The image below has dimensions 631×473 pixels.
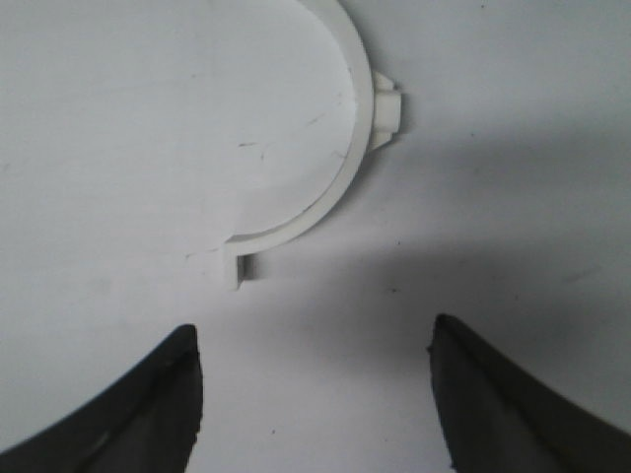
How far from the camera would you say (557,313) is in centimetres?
22.6

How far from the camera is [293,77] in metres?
0.218

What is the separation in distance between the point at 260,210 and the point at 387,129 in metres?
0.067

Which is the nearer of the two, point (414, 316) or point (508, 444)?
point (508, 444)

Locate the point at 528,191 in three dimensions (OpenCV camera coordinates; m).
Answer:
(0.098, -0.015, 0.221)

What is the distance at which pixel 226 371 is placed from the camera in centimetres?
23.1

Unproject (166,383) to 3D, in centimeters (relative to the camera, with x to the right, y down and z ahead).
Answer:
(-2.7, 2.9, 8.9)

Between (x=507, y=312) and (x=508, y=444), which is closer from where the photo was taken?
(x=508, y=444)

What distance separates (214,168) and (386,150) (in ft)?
0.259

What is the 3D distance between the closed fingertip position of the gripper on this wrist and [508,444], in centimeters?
4.9

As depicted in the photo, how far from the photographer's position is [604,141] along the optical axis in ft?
0.717

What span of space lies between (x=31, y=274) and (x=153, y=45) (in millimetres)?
120

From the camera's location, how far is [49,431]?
0.238 feet

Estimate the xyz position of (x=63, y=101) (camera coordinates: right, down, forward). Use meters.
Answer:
(-0.112, -0.055, 0.221)

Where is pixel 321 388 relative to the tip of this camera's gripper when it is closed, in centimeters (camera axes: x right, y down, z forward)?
(0.2, 4.6, 11.4)

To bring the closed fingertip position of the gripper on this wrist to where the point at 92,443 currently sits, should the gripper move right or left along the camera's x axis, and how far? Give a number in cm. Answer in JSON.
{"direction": "left", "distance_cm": 3.4}

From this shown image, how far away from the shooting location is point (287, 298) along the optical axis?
0.227 meters

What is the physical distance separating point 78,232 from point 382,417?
0.166 meters

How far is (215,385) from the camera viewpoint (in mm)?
232

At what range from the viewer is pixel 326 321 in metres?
0.228

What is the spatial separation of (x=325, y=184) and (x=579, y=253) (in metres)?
0.120

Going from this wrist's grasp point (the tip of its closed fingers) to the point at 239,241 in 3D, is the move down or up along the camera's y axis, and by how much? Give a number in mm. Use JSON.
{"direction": "up", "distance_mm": 25}

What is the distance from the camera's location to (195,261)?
22.6cm

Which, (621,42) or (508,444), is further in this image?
(621,42)

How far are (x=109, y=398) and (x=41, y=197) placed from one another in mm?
174
